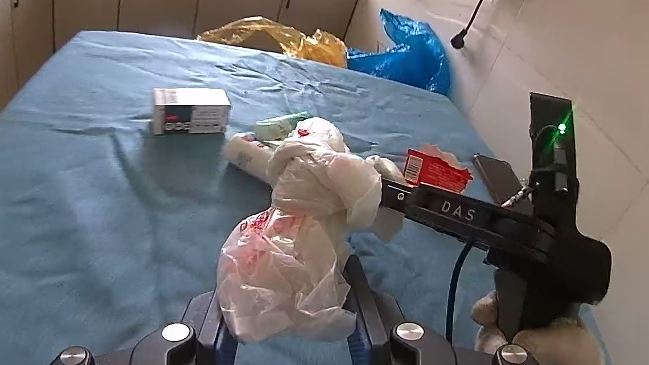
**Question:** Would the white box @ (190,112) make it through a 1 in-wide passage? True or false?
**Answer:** false

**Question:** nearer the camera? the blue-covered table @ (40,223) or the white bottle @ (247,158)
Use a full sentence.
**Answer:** Looking at the blue-covered table @ (40,223) and the white bottle @ (247,158), what sits nearer the lens is the blue-covered table.

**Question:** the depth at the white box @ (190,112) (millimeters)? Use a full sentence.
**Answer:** The estimated depth of the white box @ (190,112) from the camera is 330 mm.

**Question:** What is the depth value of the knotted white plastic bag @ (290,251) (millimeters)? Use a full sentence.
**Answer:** The knotted white plastic bag @ (290,251) sits 96 mm from the camera.

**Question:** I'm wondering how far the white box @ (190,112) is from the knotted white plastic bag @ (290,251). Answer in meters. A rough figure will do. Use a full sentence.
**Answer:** The knotted white plastic bag @ (290,251) and the white box @ (190,112) are 0.27 m apart.

